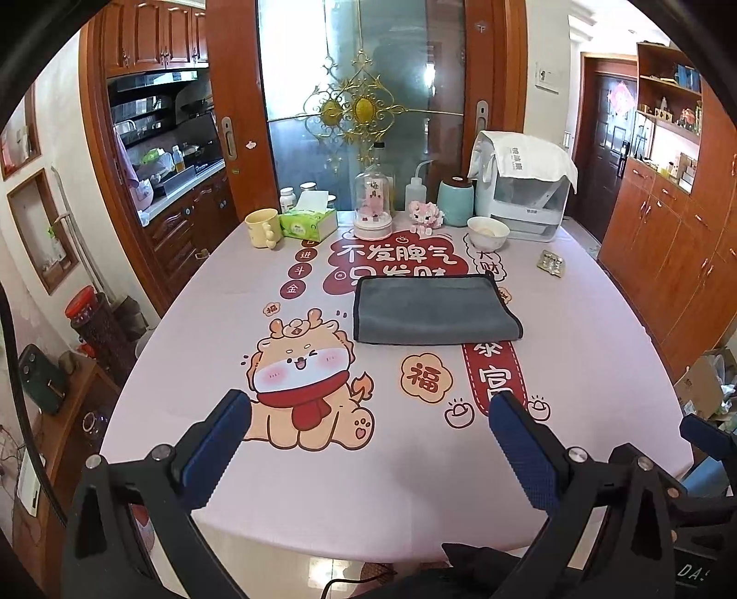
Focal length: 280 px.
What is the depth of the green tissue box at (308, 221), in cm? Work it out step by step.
True size: about 7.7 cm
Edges: (308, 211), (308, 240)
Size in pixels = 240 - 211 = 29 px
Distance = focal length * true size / size in pixels = 280 * 7.7 / 29 = 74.3 cm
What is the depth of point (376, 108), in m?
0.677
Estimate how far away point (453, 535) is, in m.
0.249
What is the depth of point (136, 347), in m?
1.245
